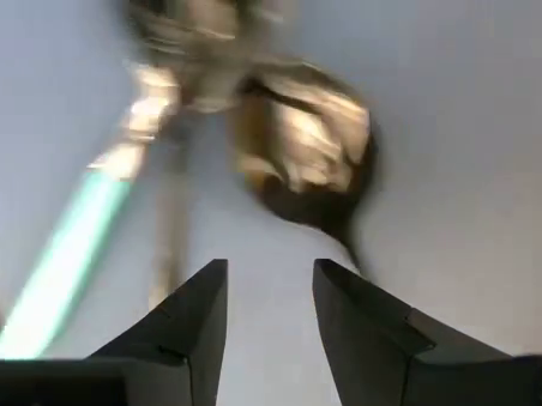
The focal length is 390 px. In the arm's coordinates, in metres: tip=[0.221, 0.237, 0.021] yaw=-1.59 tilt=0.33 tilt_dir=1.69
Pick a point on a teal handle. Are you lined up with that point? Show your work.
Teal handle: at (58, 264)
Where the gripper would land: (298, 249)
Gap right in the picture ~ -0.086 m
Gap up in the picture ~ -0.014 m
Picture right, in the arm's axes = (cos(yaw), sin(yaw)) = (cos(-1.59), sin(-1.59)) = (-0.019, -1.000)
Picture up, in the arm's axes = (-sin(yaw), cos(yaw)) = (1.000, -0.019)
Move = gap right * picture right + gap up * picture up = -0.086 * (-0.019, -1.000) + (-0.014) * (1.000, -0.019) = (-0.012, 0.086) m
Target = tip + move = (0.221, 0.237) + (-0.012, 0.086) = (0.209, 0.323) m
Length of the move = sqrt((-0.012)**2 + 0.086**2) = 0.087 m
Lined up (within 0.02 m)? 0.087 >= 0.02, so no
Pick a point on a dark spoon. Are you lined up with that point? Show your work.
Dark spoon: at (311, 143)
Where the gripper would land: (298, 249)
Gap right in the picture ~ 0.002 m
Gap up in the picture ~ 0.035 m
Picture right, in the arm's axes = (cos(yaw), sin(yaw)) = (cos(-1.59), sin(-1.59)) = (-0.019, -1.000)
Picture up, in the arm's axes = (-sin(yaw), cos(yaw)) = (1.000, -0.019)
Move = gap right * picture right + gap up * picture up = 0.002 * (-0.019, -1.000) + 0.035 * (1.000, -0.019) = (0.035, -0.003) m
Target = tip + move = (0.221, 0.237) + (0.035, -0.003) = (0.256, 0.234) m
Length of the move = sqrt(0.035**2 + (-0.003)**2) = 0.035 m
Lined up (within 0.02 m)? 0.035 >= 0.02, so no
